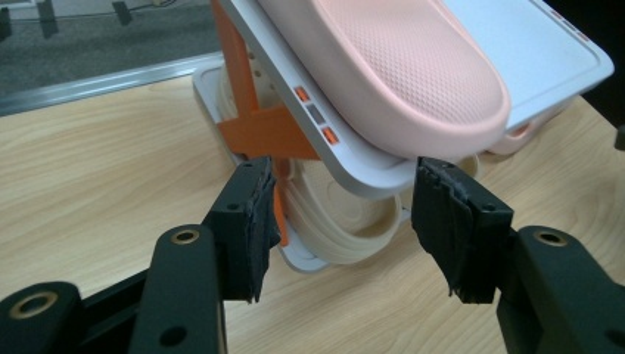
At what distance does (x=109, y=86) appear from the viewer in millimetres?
357

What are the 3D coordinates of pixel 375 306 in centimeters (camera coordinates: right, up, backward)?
(5.5, -11.4, -28.4)

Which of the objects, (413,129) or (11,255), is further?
(11,255)

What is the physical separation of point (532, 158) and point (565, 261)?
43.0cm

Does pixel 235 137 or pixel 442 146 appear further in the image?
pixel 235 137

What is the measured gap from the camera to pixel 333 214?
27.3 centimetres

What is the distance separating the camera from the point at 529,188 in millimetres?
391

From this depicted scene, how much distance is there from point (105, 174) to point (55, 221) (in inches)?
2.12

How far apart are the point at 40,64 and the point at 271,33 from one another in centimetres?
131.3

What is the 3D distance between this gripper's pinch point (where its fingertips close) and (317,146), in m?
0.04

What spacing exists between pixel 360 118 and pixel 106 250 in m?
0.24

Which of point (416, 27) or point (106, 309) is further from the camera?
point (416, 27)

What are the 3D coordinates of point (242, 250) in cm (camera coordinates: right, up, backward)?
(-1.7, -1.7, -7.6)

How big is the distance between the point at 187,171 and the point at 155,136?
5.3 cm

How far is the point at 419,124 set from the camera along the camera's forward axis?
13.7cm

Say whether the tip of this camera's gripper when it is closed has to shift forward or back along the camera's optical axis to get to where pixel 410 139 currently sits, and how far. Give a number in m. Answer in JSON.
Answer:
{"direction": "forward", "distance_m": 0.030}

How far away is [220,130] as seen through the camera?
317 mm

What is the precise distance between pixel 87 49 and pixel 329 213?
1303mm

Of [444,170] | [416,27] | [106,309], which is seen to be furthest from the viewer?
[416,27]

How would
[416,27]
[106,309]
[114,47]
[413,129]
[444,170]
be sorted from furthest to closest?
[114,47] → [416,27] → [413,129] → [444,170] → [106,309]

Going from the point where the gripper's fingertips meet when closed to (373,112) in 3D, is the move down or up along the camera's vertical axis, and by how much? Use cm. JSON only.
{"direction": "up", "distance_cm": 3.0}

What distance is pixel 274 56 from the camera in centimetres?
16.5

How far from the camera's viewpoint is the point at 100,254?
25.9 cm

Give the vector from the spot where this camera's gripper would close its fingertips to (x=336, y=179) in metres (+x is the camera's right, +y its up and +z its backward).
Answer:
(0.001, 0.001, -0.038)

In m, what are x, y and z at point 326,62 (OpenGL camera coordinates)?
(0.006, 0.053, -0.148)

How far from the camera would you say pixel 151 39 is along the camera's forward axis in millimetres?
1238

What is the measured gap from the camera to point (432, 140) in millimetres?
141
